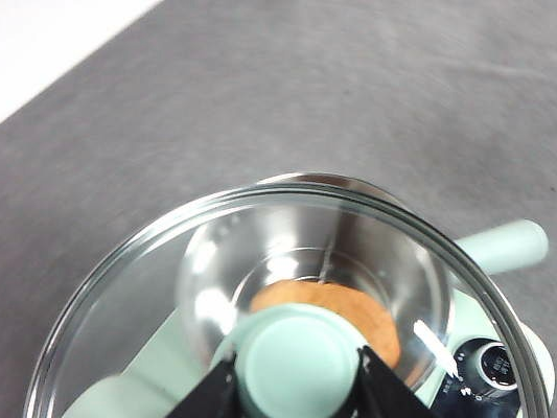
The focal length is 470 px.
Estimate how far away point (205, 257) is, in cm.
18.8
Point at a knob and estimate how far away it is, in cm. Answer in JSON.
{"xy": [491, 378], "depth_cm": 31.6}
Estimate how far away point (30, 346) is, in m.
0.388
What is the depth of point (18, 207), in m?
0.453
